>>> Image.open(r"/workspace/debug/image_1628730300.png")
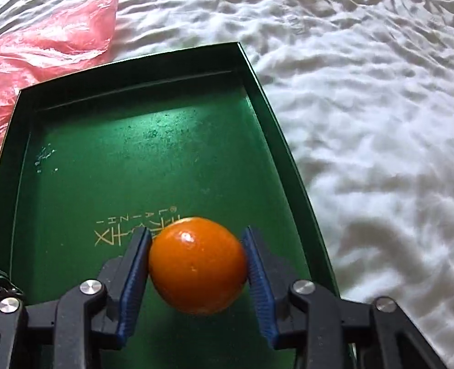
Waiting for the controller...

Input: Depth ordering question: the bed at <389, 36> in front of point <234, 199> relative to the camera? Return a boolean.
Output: false
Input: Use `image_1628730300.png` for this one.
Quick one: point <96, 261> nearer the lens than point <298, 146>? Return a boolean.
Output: true
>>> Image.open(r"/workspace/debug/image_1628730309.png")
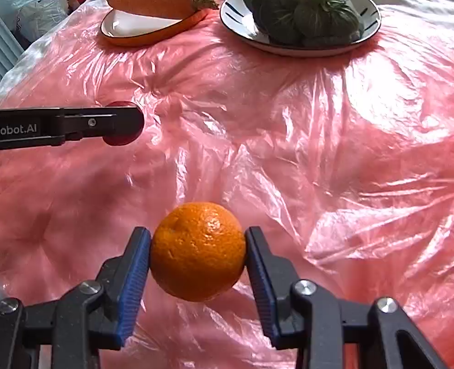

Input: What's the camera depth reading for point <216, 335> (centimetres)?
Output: 14.3 centimeters
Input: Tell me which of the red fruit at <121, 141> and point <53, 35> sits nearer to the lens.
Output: the red fruit at <121, 141>
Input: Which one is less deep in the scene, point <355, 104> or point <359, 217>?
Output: point <359, 217>
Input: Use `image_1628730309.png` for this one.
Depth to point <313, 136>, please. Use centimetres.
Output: 19.7 centimeters
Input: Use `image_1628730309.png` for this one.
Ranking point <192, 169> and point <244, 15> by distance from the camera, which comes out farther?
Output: point <244, 15>
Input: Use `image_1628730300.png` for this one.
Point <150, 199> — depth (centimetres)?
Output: 19.7 centimeters
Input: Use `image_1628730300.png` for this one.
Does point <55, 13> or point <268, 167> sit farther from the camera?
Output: point <55, 13>
